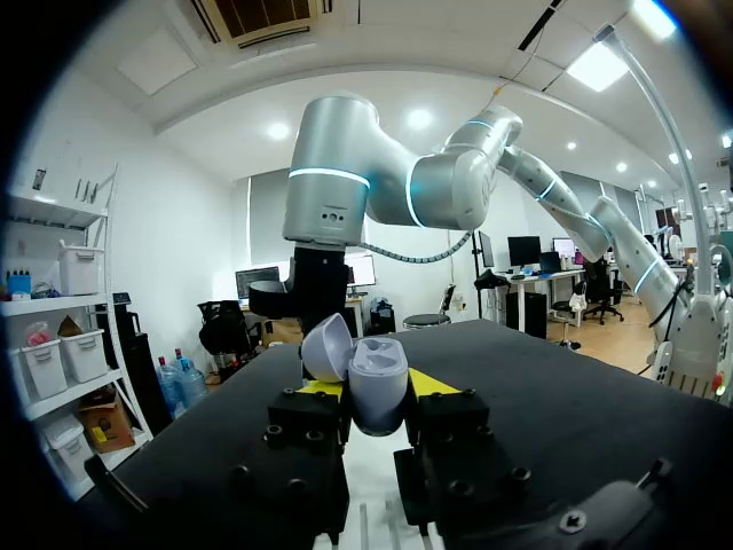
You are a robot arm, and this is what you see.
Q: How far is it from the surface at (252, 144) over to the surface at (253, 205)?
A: 96.4 centimetres.
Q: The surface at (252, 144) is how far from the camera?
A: 201.9 centimetres.
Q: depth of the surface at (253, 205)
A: 281.1 centimetres.
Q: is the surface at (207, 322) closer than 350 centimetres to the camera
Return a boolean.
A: True
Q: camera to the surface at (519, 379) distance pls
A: 29.2 centimetres.
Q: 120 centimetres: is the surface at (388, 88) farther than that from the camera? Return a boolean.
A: True
